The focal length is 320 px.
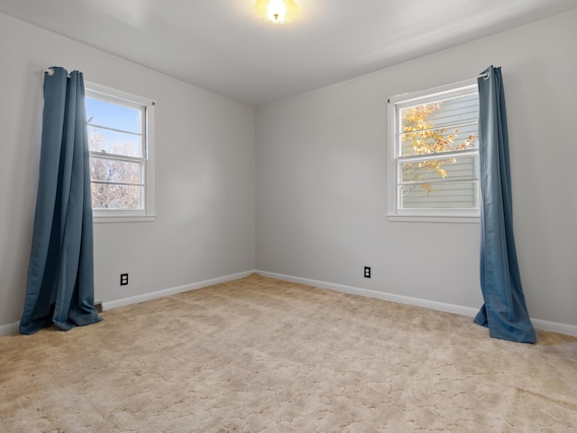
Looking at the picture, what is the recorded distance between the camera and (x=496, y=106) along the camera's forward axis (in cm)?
262

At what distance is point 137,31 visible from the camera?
2.84 metres

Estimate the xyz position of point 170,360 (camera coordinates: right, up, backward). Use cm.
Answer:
(-79, -97, -218)

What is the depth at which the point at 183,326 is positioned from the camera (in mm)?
2815

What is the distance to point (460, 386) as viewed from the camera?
1.81 meters

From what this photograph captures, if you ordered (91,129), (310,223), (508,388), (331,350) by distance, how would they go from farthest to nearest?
(310,223)
(91,129)
(331,350)
(508,388)

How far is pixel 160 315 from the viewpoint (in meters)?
3.08

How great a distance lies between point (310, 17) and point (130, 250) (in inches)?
112

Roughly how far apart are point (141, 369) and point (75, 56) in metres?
2.83

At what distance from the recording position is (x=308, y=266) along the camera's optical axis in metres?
4.26

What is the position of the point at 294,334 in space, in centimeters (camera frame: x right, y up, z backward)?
(5, -96, -261)

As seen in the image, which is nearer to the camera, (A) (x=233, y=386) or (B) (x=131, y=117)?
(A) (x=233, y=386)

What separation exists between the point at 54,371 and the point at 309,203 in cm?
303

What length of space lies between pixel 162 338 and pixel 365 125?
2976 mm

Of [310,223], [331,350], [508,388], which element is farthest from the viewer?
[310,223]

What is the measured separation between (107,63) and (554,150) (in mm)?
4145

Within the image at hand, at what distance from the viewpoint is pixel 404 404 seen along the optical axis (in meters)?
1.66

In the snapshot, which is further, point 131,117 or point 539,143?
point 131,117

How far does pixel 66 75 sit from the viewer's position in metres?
2.84

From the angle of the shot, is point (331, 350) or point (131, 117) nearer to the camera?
point (331, 350)

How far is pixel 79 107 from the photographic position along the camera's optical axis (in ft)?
9.51

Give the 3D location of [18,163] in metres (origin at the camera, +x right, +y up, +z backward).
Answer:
(-2.23, 0.44, -2.72)

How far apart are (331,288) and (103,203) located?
8.89 feet
